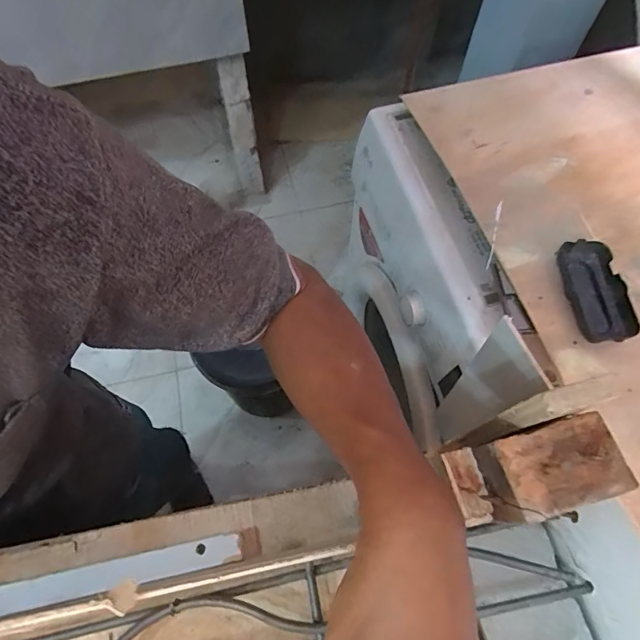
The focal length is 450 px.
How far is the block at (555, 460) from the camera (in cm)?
24.7
